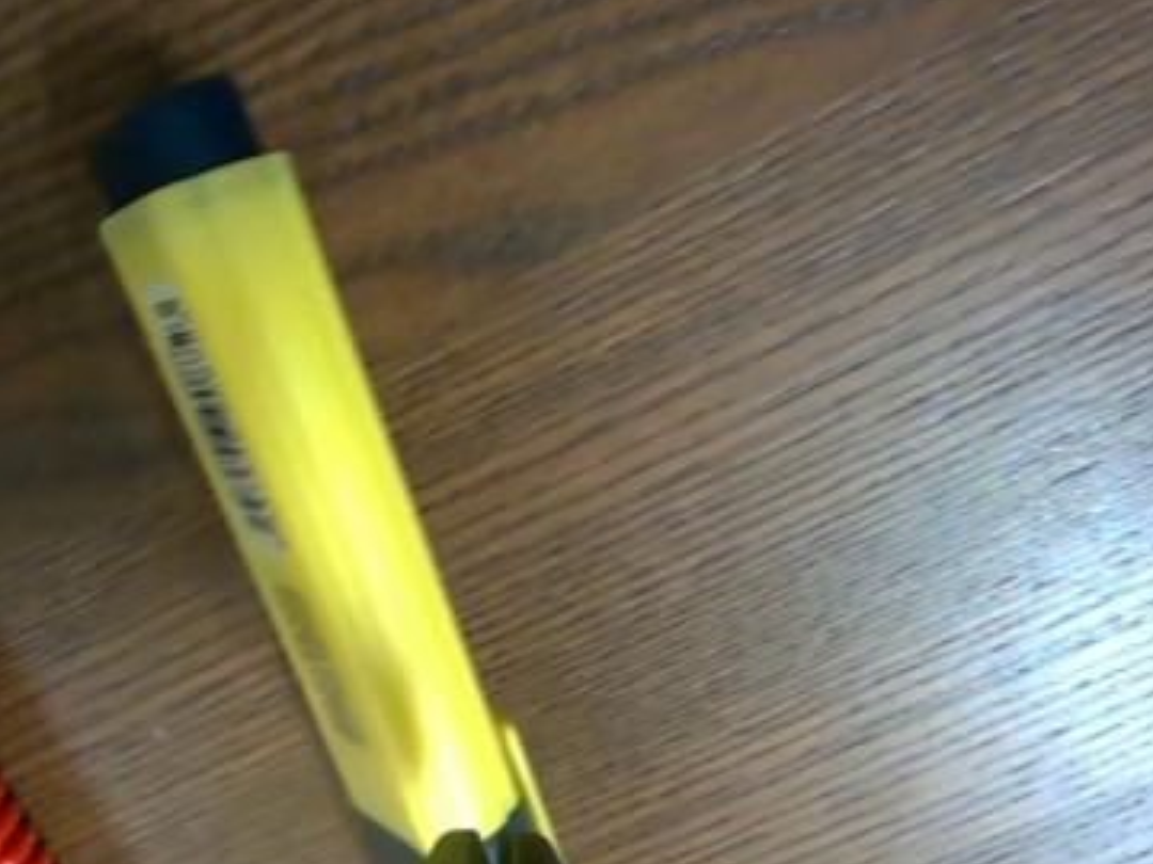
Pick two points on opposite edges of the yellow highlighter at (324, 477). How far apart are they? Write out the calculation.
Physical span ≈ 1.9 cm
Edge pixels: (230, 515), (391, 452)
Span in pixels = √((391 - 230)² + (515 - 452)²) = 173 px
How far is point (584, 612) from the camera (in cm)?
13.1
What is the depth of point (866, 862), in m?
0.14
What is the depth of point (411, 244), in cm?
11.8
